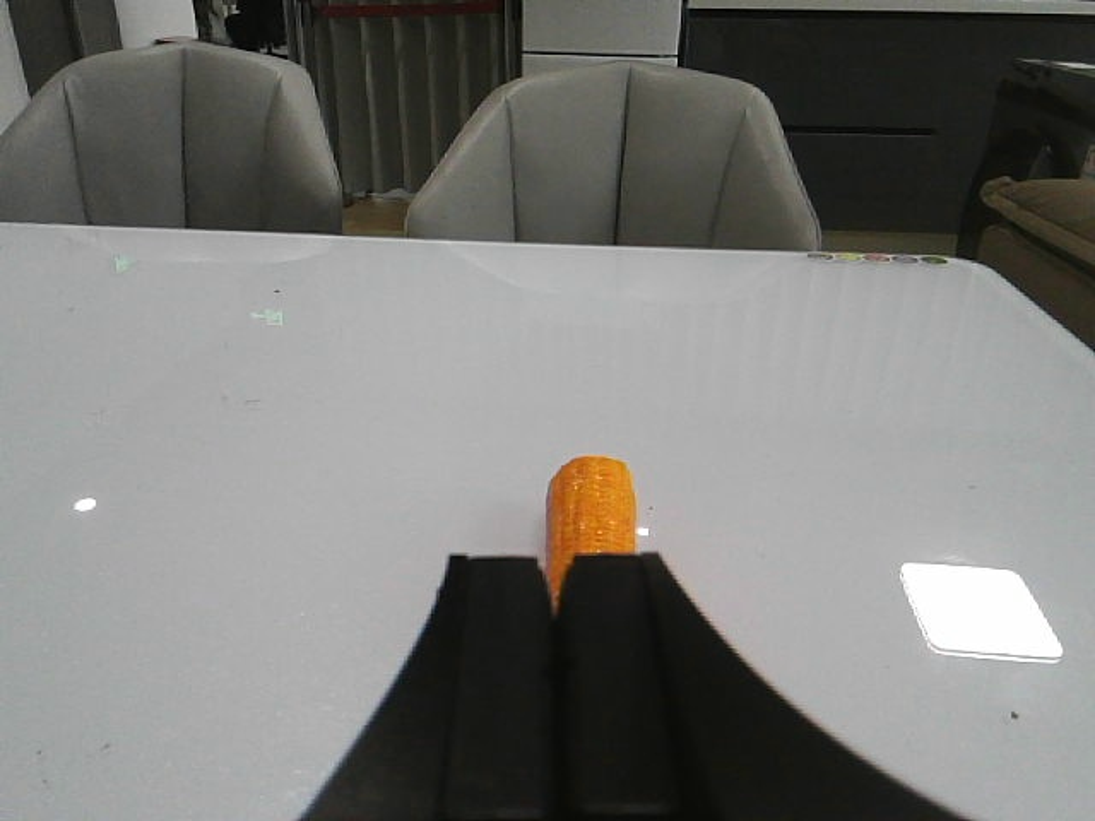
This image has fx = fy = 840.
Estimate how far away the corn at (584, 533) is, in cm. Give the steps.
Actual span ≈ 4.0 cm
Edges: (546, 533), (637, 533)
Apparent span = 637 - 546 = 91 px
Depth = focal length * actual span / apparent span = 840 * 4.0 / 91 = 36.9 cm
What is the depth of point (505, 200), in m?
1.035
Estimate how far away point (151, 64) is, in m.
1.174
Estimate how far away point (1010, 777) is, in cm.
30.3
